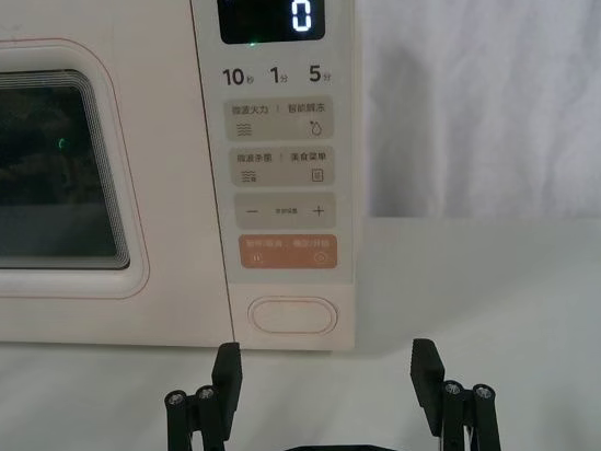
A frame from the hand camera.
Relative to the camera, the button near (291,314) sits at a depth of 28 cm.
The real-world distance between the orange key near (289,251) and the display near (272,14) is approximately 13 cm.
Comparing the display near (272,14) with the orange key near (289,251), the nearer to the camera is the display.
